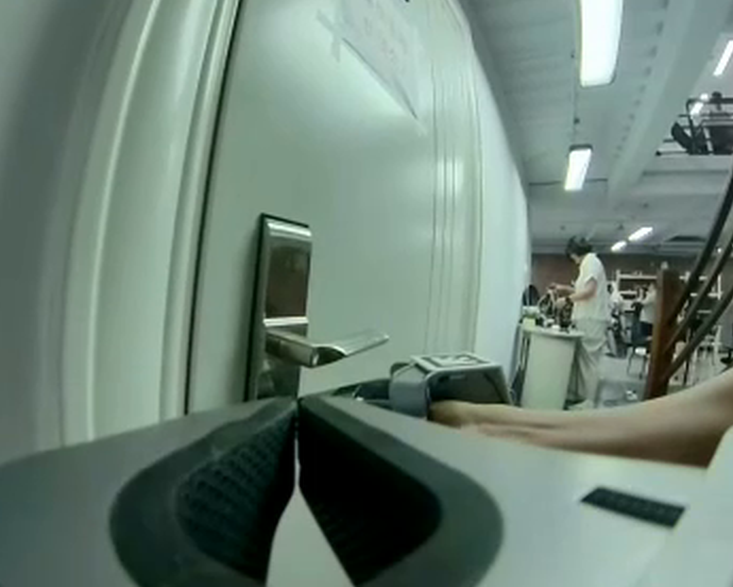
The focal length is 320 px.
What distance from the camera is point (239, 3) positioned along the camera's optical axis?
21.8cm

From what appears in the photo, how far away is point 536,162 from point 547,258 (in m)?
1.522

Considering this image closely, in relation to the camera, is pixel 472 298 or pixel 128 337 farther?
pixel 472 298

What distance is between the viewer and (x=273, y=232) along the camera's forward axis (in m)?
0.288

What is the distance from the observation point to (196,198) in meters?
0.217

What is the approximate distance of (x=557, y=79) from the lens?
72.71 inches

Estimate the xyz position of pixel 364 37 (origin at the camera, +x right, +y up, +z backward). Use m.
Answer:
(0.015, 0.397, -0.413)

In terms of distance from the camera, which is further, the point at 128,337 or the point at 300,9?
the point at 300,9

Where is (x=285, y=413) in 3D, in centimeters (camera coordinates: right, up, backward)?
(-2.5, -3.9, -10.0)

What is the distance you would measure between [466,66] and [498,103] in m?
0.970

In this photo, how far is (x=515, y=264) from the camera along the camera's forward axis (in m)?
2.468

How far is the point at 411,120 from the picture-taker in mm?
572

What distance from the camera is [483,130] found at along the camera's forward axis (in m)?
1.297

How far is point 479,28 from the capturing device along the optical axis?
1.418 metres

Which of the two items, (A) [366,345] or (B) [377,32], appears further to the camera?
(B) [377,32]

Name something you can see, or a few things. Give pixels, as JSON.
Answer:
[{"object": "person", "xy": [587, 290]}]

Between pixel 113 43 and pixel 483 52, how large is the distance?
1939 millimetres

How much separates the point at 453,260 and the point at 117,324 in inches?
31.16
